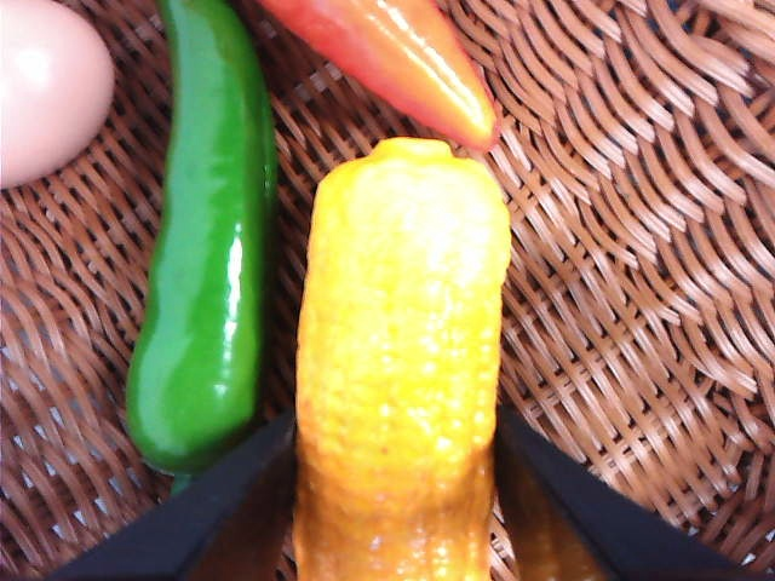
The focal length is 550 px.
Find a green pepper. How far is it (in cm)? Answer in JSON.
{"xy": [207, 268], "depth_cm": 13.4}
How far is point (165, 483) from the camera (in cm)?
15.2
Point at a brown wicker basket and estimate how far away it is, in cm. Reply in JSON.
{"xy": [630, 242], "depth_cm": 14.4}
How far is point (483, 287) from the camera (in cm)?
10.6
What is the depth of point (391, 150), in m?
0.11
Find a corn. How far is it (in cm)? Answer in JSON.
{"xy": [406, 364], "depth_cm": 10.1}
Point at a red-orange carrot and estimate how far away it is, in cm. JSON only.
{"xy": [400, 55], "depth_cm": 13.5}
